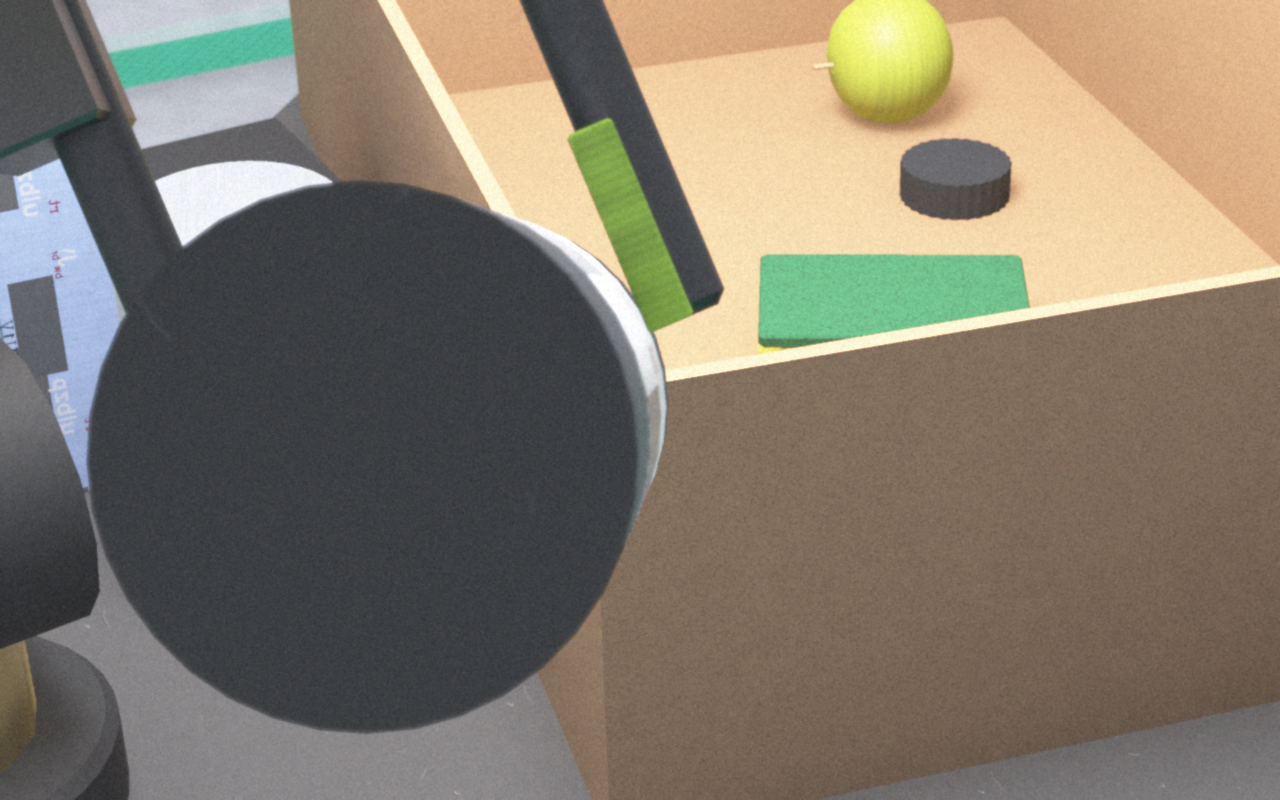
the bottle @ (373,452)-the cap @ (955,179) closer to camera: the bottle
measured distance the cap @ (955,179) to the bottle @ (373,452): 37 in
the spot at pixel (574,207) vs the spot at pixel (178,33) farther: the spot at pixel (178,33)
measured depth of the spot at pixel (832,237): 46 in
camera proximity the spot at pixel (155,269) vs the spot at pixel (898,21): the spot at pixel (155,269)
d(the spot at pixel (832,237), the spot at pixel (574,207)): 5 in
